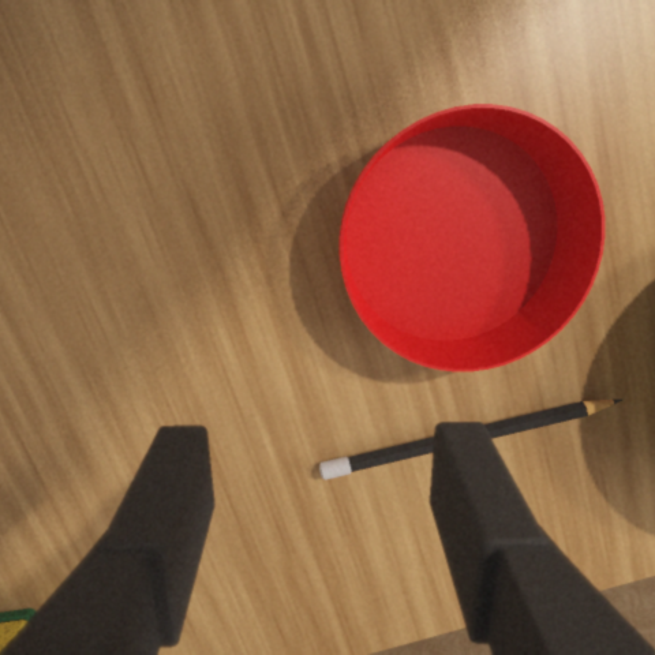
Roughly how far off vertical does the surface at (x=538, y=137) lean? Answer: About 5°.
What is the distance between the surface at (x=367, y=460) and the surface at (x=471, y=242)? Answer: About 9.7 cm.
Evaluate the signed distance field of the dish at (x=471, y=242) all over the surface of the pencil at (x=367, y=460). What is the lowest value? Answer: About 3.6 cm.
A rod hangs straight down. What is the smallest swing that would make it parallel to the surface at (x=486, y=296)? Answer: About 90°.
